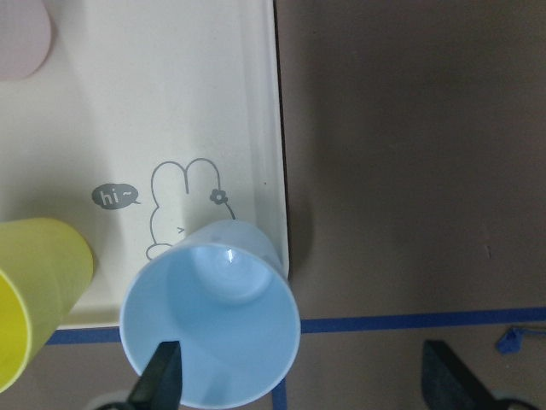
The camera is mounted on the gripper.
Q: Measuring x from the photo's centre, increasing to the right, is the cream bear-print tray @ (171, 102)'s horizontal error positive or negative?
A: negative
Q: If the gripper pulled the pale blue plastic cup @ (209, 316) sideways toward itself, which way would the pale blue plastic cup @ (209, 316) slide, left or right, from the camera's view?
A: right
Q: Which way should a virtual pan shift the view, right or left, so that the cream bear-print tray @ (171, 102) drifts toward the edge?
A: right
